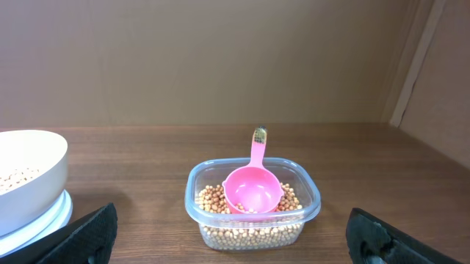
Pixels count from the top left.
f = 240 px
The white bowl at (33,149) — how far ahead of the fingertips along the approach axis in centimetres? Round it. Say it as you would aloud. Twenty-three centimetres.
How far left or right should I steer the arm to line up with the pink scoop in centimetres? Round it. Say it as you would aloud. Right: three centimetres.
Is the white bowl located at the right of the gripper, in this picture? No.
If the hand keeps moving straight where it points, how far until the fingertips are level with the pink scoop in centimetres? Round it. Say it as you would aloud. Twenty centimetres.
